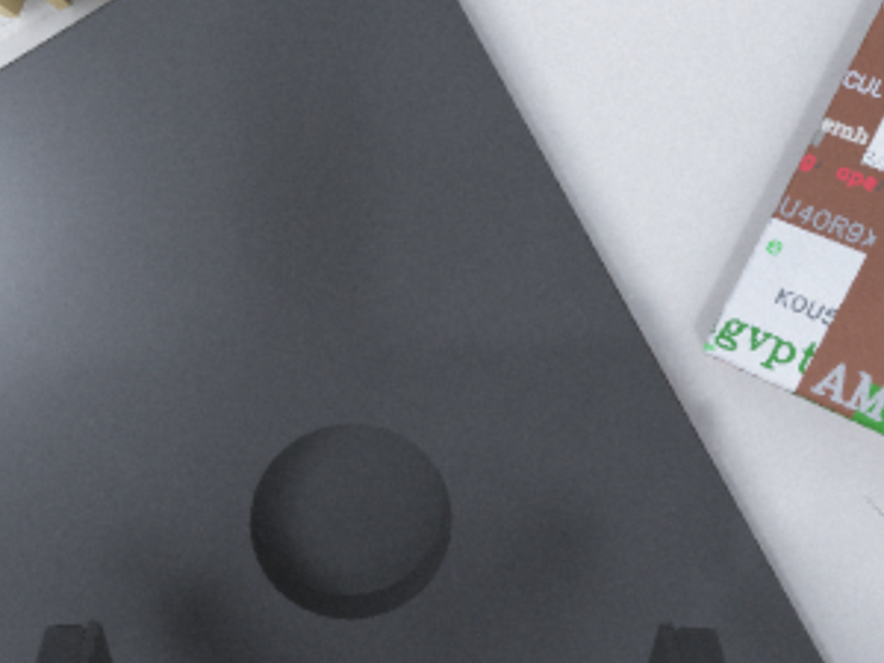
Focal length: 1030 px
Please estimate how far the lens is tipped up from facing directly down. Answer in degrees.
Approximately 10°
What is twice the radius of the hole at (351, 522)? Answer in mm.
Approximately 29 mm
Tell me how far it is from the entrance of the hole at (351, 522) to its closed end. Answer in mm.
Approximately 10 mm
